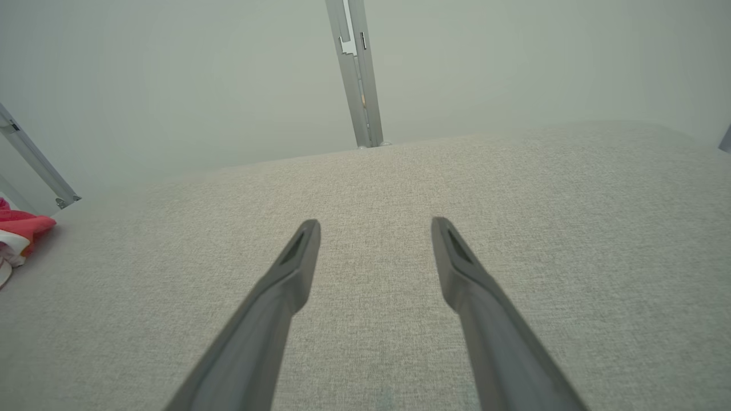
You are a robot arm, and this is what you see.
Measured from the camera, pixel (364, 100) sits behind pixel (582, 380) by 0.56 m.
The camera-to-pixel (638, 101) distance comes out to 0.67 m.
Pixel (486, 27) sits 0.61 m from the camera.
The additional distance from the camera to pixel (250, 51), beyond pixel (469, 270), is 0.57 m.
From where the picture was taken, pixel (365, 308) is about 0.21 m away.
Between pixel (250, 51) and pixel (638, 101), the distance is 0.95 m.
